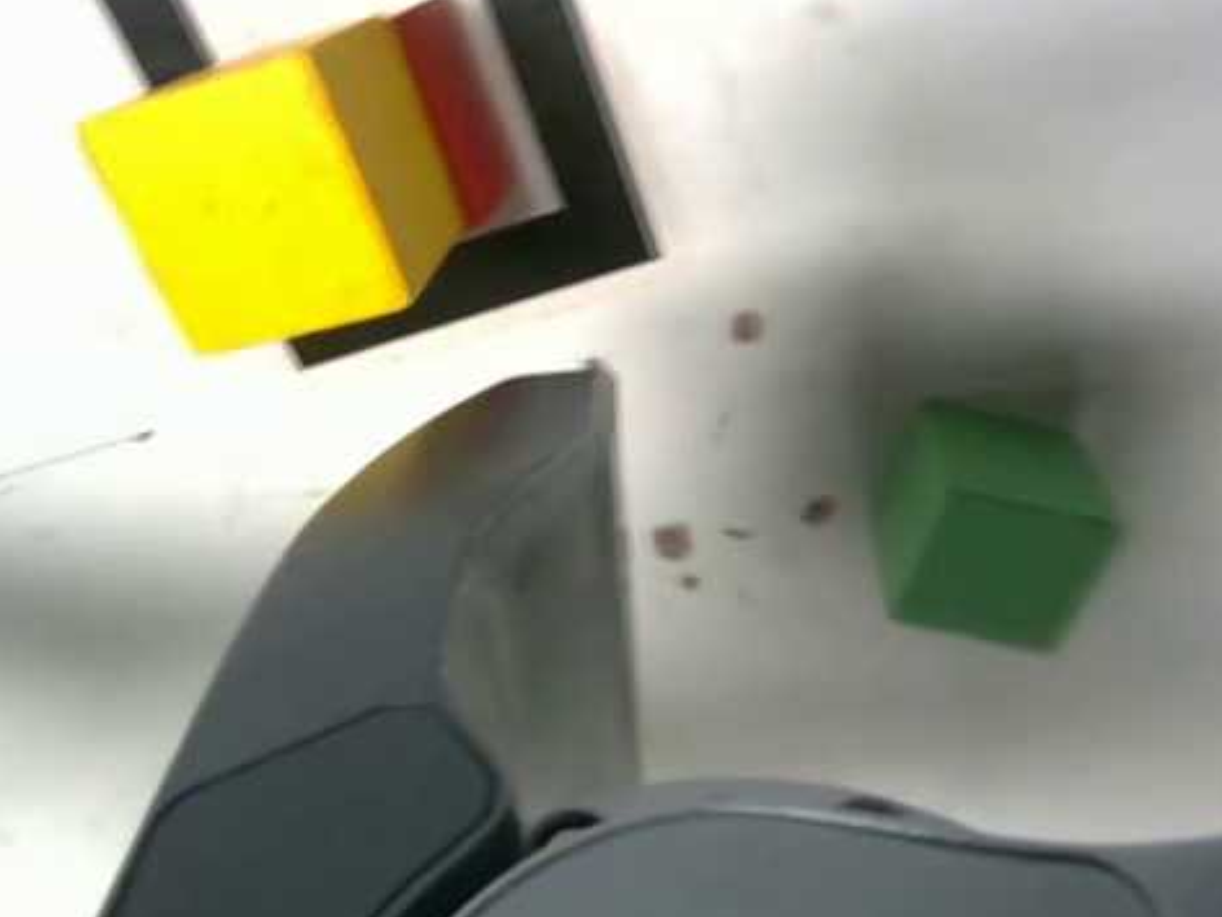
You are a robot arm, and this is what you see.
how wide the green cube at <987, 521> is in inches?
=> 2.2 in
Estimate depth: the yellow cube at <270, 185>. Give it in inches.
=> 5.9 in
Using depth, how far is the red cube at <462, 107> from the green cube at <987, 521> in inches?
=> 5.5 in
